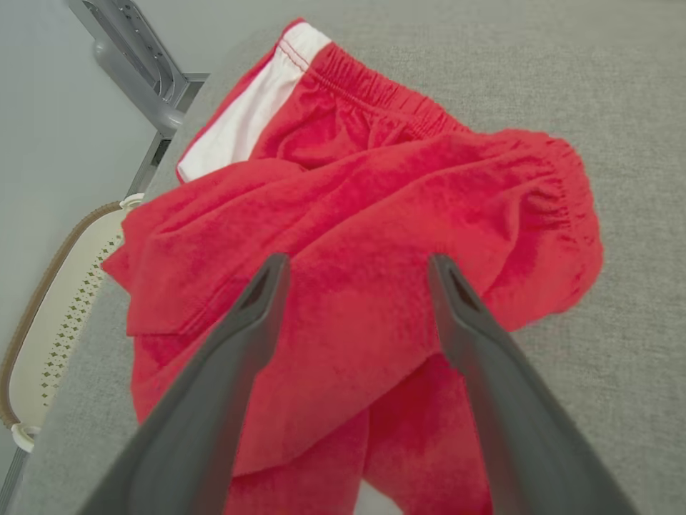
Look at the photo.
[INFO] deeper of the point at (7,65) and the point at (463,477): point at (7,65)
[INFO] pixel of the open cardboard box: Open cardboard box not visible.
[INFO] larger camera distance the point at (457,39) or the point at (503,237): point at (457,39)
